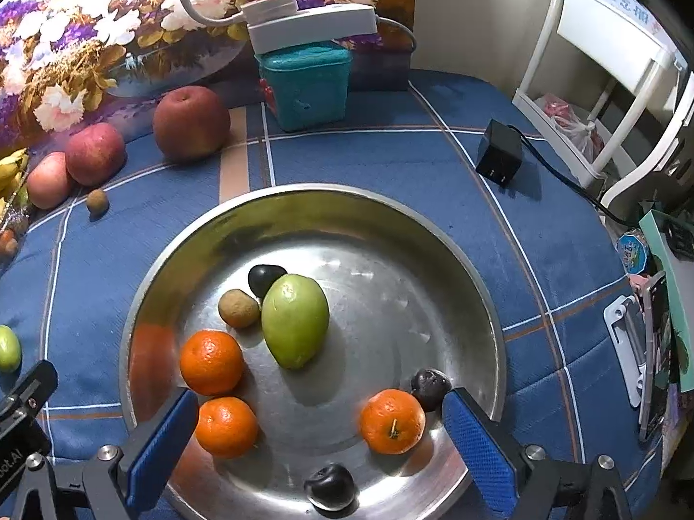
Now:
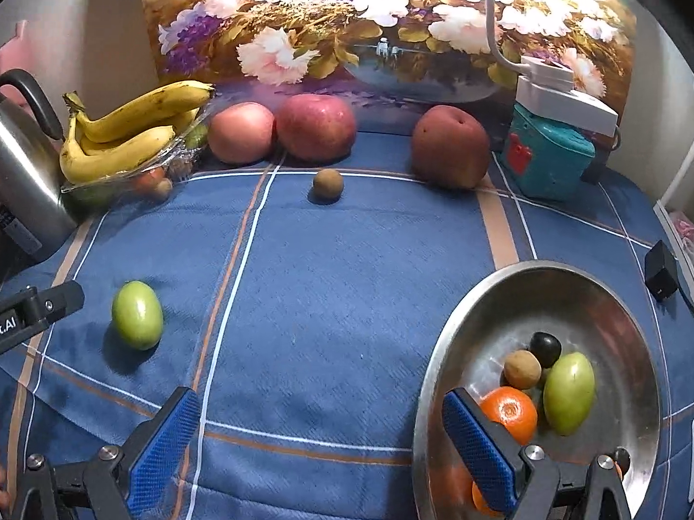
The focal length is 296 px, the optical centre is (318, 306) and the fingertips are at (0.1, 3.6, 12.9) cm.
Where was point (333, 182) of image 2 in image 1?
[97, 201]
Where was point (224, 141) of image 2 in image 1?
[37, 195]
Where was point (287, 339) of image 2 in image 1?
[74, 334]
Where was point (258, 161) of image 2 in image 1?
[66, 199]
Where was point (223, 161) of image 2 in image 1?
[43, 209]
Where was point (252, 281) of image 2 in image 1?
[58, 299]
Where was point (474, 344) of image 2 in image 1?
[188, 298]
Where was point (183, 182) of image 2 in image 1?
[23, 236]
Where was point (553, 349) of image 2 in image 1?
[266, 279]
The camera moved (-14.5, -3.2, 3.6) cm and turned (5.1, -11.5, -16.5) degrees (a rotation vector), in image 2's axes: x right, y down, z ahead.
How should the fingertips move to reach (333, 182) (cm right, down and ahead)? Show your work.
Same point in image 1: (97, 201)
Lens distortion: too large to triangulate
Depth ≈ 22.3 cm
Right of the camera ≈ 1.2 cm
Down from the camera ≈ -9.9 cm
Offset = (right, down, depth) - fingertips = (1.2, -9.9, 22.3) - (0.1, 3.6, 12.9) = (1.1, -13.5, 9.4) cm
Between the fingers? no
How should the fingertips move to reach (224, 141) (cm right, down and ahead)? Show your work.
Same point in image 1: (37, 195)
Lens distortion: too large to triangulate
Depth ≈ 24.3 cm
Right of the camera ≈ -9.0 cm
Down from the camera ≈ -15.8 cm
Offset = (right, down, depth) - fingertips = (-9.0, -15.8, 24.3) - (0.1, 3.6, 12.9) = (-9.1, -19.4, 11.4) cm
Between the fingers? no
